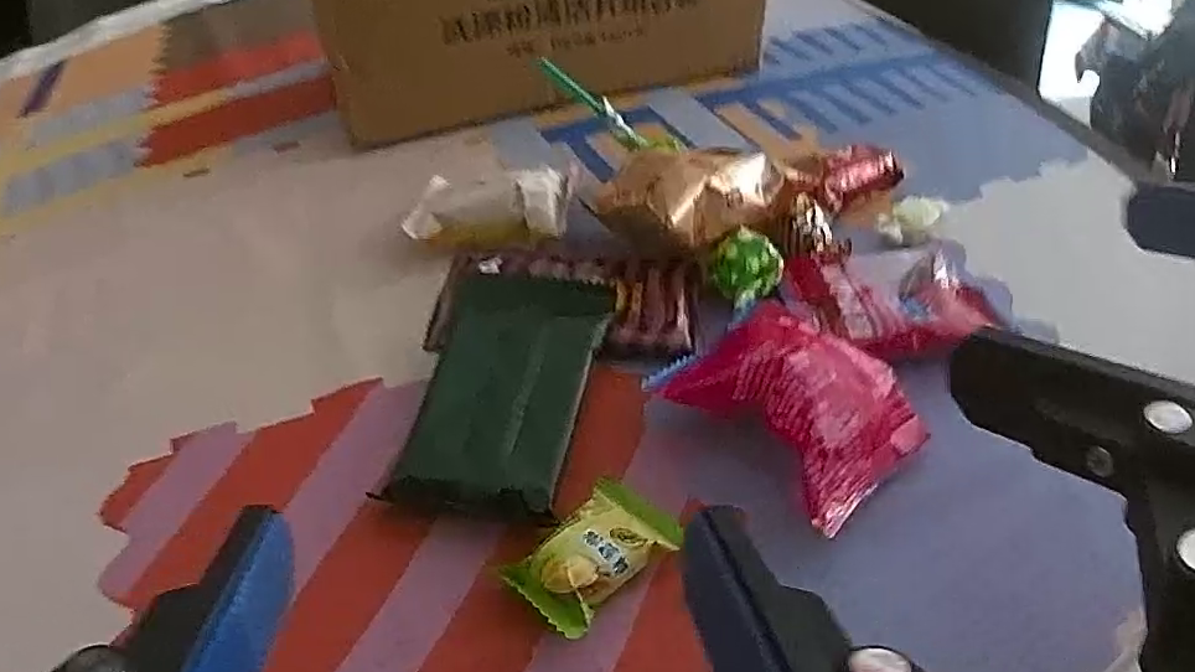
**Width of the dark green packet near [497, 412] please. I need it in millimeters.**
Just about 45 mm.

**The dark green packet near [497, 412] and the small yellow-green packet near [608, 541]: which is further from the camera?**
The dark green packet sits farther back.

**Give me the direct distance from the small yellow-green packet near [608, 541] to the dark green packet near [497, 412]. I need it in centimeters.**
About 5.4 cm, straight-line.

